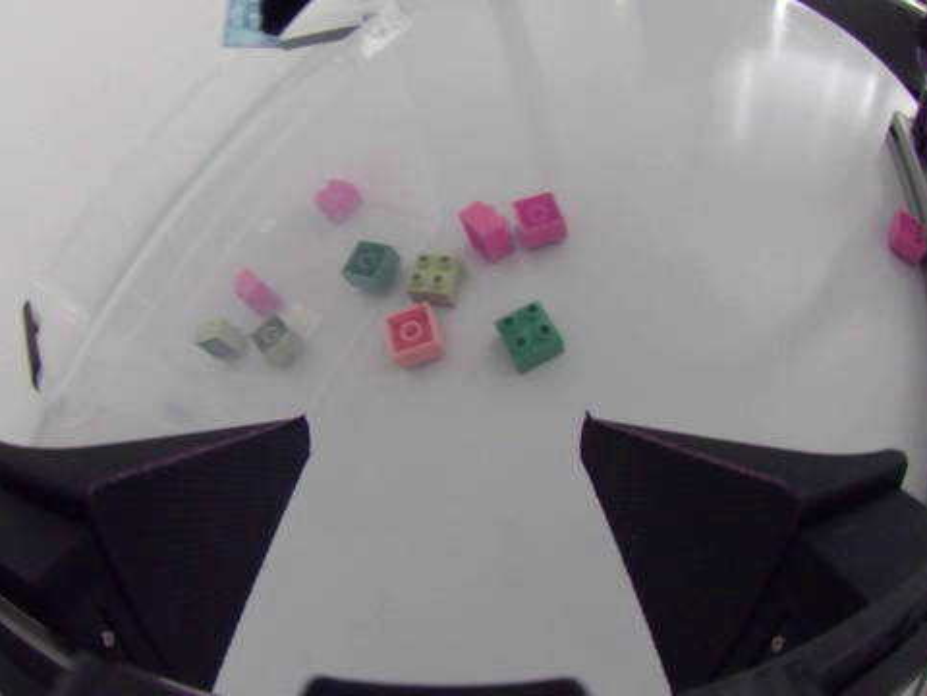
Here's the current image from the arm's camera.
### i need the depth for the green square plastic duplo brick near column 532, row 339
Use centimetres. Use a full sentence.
Along the camera's viewing axis, the green square plastic duplo brick near column 532, row 339 is 25.2 centimetres out.

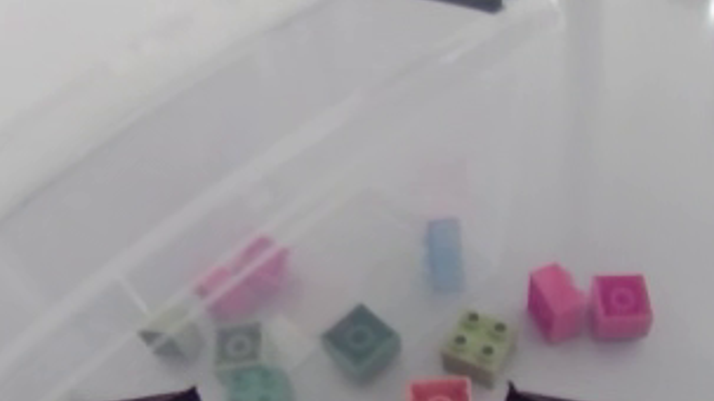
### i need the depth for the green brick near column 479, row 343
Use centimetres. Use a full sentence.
Along the camera's viewing axis, the green brick near column 479, row 343 is 27.6 centimetres out.

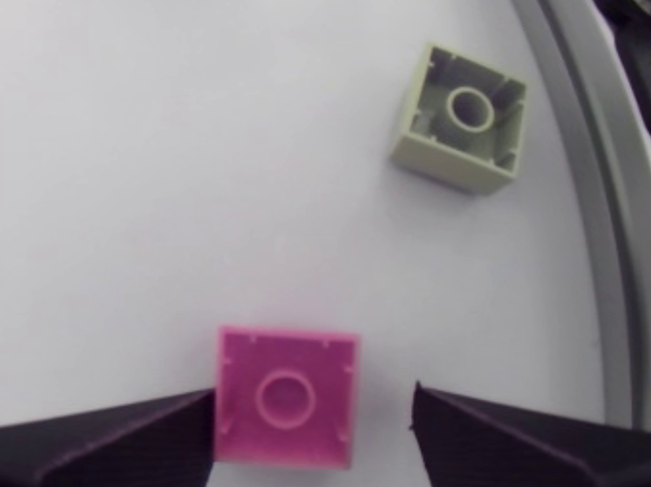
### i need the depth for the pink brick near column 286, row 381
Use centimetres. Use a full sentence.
Along the camera's viewing axis, the pink brick near column 286, row 381 is 10.1 centimetres out.

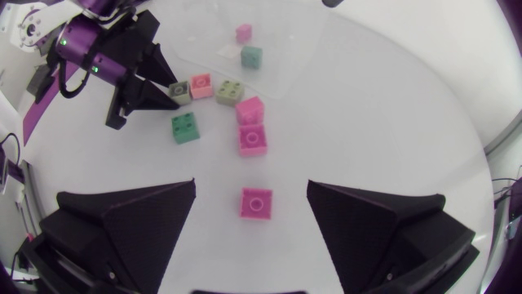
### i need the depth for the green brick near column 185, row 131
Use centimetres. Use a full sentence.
Along the camera's viewing axis, the green brick near column 185, row 131 is 21.8 centimetres out.

